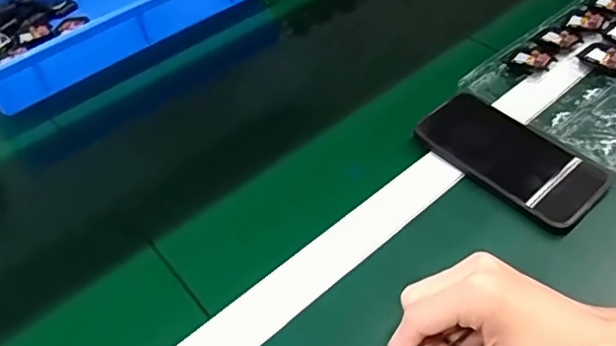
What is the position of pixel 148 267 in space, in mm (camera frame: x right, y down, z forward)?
(-128, 75, 491)

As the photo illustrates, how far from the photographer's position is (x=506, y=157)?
1.649 feet

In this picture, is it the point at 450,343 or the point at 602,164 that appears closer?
the point at 450,343

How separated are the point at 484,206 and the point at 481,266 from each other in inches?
5.38

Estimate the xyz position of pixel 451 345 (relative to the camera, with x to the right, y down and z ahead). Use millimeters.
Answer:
(96, 112, 390)

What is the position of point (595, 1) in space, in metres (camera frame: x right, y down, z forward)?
(0.332, -0.197, 0.636)

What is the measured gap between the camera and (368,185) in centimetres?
56.4

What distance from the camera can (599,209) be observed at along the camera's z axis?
0.46 meters

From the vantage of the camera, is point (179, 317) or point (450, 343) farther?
point (179, 317)

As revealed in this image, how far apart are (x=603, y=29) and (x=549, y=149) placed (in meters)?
0.20

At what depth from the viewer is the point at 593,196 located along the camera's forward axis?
465 millimetres

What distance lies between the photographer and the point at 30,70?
0.62m

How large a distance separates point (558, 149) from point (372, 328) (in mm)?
230

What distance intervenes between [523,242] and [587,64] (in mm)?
227

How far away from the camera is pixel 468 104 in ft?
1.82

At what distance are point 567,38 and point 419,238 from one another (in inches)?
11.81

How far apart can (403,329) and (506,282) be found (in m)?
0.07

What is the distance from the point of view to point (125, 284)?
19.12 inches

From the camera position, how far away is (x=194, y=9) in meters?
0.72

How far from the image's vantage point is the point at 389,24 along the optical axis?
1.03 metres
